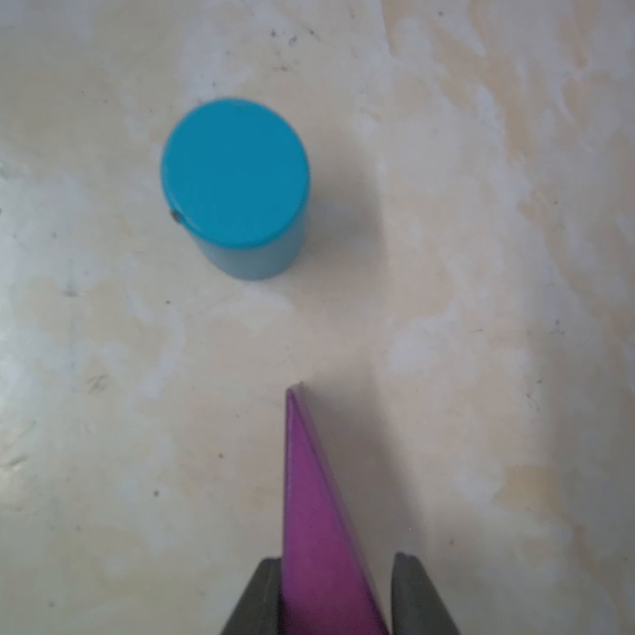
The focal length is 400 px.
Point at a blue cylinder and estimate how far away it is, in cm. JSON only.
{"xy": [236, 169], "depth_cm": 8.3}
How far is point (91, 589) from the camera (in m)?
0.104
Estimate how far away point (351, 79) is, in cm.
12.1
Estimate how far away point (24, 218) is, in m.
0.106
